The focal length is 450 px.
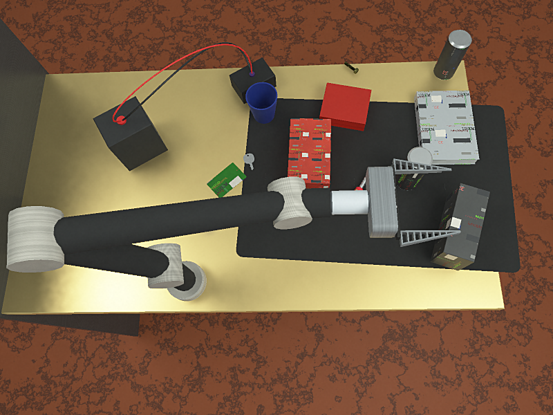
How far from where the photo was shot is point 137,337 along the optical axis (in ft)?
6.225

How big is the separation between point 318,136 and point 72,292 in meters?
0.678

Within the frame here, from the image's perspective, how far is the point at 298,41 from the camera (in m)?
2.339

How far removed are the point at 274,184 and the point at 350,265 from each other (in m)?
0.359

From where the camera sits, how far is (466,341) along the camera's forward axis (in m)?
1.829

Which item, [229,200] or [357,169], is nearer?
[229,200]

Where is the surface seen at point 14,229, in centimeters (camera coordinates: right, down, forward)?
(-33.3, 2.9, 56.9)

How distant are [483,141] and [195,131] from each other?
2.374ft

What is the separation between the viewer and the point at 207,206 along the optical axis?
2.246 ft

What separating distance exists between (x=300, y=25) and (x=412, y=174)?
1660 mm

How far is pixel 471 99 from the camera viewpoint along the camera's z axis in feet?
7.157

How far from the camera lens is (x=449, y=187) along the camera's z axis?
1.070 metres

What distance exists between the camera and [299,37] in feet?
7.699

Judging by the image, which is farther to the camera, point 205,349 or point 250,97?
point 205,349

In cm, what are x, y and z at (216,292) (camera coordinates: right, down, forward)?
(-13.6, 19.3, 101.8)

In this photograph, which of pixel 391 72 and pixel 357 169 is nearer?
pixel 357 169

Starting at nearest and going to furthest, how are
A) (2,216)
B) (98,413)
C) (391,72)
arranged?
(2,216)
(391,72)
(98,413)

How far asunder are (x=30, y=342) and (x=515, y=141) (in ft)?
7.726

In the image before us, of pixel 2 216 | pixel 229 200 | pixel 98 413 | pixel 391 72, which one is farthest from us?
pixel 98 413

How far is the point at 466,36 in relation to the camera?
104.6 cm

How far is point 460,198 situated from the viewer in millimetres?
957

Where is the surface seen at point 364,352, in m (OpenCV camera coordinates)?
(0.362, 0.595, 1.834)

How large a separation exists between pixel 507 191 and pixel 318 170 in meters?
0.454
